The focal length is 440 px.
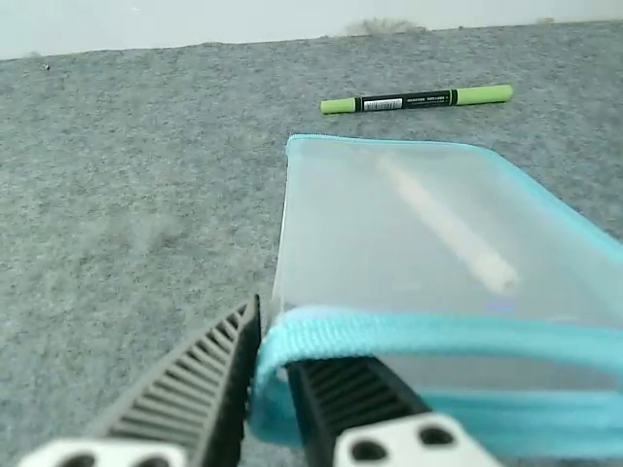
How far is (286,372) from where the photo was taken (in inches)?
4.19

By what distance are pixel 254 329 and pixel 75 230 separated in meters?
0.197

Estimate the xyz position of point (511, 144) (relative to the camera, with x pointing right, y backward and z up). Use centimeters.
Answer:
(13.5, -29.7, 6.1)

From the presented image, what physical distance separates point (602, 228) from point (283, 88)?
0.244 m

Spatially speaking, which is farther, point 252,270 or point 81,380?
point 252,270

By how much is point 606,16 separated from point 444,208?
1.051 ft

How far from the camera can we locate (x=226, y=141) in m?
0.314

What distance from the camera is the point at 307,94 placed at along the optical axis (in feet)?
1.143

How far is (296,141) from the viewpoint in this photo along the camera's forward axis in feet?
0.991

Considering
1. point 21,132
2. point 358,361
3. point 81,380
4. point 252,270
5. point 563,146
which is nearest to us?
point 358,361

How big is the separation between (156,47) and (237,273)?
0.282 metres

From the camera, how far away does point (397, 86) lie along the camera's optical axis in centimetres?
35.0

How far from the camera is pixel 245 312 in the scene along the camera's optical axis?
0.386 feet

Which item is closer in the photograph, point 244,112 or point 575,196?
point 575,196

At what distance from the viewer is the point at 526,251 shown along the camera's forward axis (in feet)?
0.701

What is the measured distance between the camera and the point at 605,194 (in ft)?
0.864

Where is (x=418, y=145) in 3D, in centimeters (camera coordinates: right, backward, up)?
(7.0, -28.6, 5.9)

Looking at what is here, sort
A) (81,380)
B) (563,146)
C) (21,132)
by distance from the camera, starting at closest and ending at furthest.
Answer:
(81,380), (563,146), (21,132)

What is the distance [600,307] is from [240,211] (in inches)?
7.52

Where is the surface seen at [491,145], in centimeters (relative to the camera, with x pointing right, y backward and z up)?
(12.2, -29.7, 6.1)

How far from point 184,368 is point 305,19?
1.230 feet

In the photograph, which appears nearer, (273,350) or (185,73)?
(273,350)

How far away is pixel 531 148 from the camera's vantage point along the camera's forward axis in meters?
0.294
